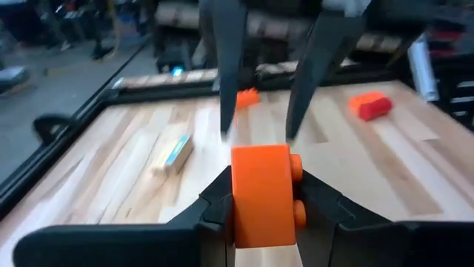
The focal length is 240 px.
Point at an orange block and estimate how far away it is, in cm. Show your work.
Pixel: (262, 170)
Opposite edges: (265, 145), (270, 245)
Apparent span = √((270 - 265)² + (245 - 145)²) = 100 px
Physical span ≈ 3.0 cm
Depth = focal length · physical span / apparent span = 240 · 3.0 / 100 = 7.2 cm
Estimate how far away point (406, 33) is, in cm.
15.4
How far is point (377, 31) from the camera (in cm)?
15.9
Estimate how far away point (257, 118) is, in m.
0.497
